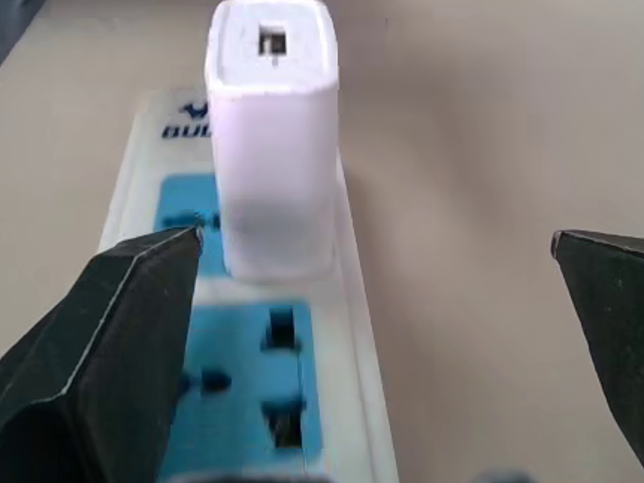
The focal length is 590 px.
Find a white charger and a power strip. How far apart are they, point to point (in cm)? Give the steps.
White charger: pixel (272, 44), depth: about 12.2 cm
Power strip: pixel (283, 395), depth: about 11.5 cm
Difference across the image: about 7.1 cm
Depth difference = 12.2 - 11.5 = 0.7 cm
Distance = sqrt(difference across the image^2 + depth difference^2) = sqrt(7.1^2 + 0.7^2) = 7.1 cm
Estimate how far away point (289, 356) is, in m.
0.121
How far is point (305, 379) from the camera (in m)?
0.118
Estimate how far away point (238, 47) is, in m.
0.121
